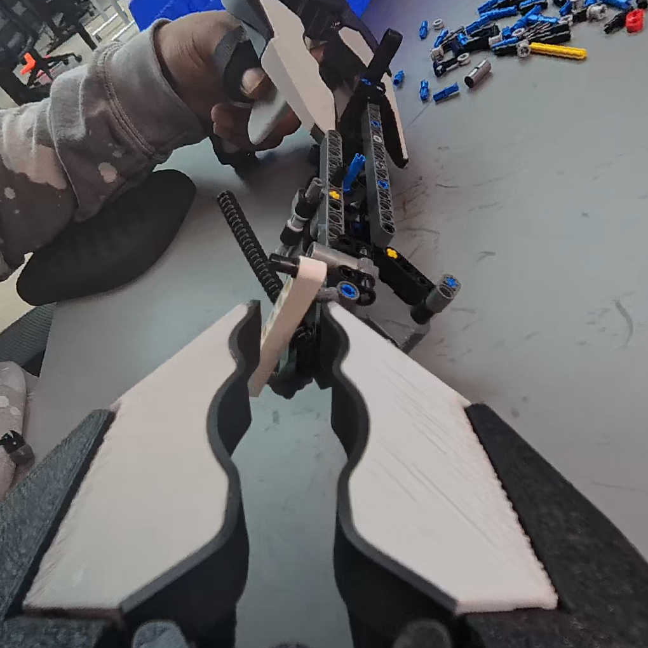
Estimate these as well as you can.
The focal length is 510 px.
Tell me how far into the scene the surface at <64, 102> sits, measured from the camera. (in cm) 38.5 cm
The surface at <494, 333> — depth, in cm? 21.4 cm
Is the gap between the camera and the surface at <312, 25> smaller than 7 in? No
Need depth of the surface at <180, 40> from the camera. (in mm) 336 mm
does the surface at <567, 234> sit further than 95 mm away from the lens Yes
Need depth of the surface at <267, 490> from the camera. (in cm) 21.3 cm
